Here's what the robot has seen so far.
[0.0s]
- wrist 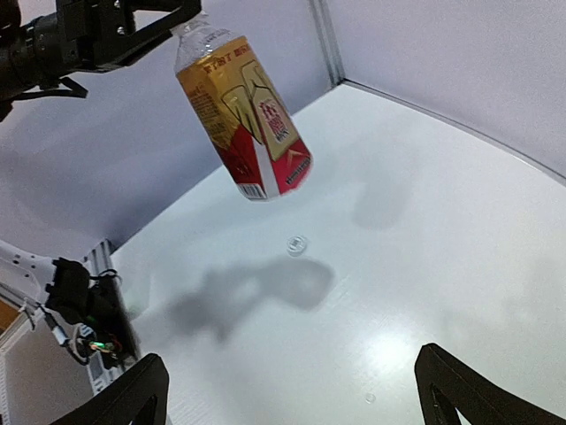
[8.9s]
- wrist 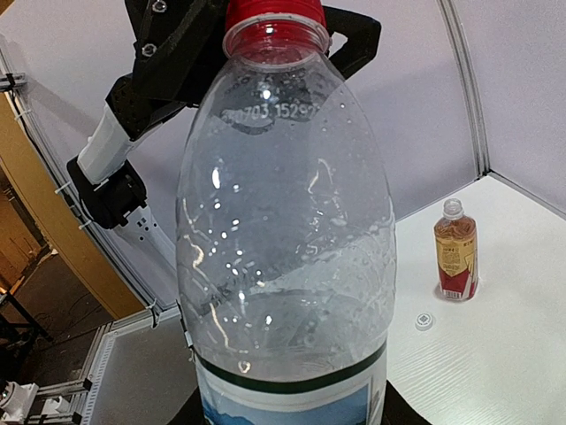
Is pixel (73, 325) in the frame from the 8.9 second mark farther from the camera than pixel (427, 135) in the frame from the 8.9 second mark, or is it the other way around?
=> pixel (73, 325) in the frame from the 8.9 second mark
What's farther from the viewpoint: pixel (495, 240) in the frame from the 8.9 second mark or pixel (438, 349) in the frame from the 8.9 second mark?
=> pixel (495, 240) in the frame from the 8.9 second mark
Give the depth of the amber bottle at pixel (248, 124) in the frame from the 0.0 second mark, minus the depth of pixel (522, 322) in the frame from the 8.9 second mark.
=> -97 millimetres
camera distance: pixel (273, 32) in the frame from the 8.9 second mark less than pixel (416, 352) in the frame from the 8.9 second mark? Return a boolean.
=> true
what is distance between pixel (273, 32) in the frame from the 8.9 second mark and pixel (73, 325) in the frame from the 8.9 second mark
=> around 3877 millimetres
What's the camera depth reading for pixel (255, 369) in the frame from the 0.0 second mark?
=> around 372 millimetres
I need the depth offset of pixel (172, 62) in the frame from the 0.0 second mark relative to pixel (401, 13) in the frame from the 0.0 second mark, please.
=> around 104 millimetres
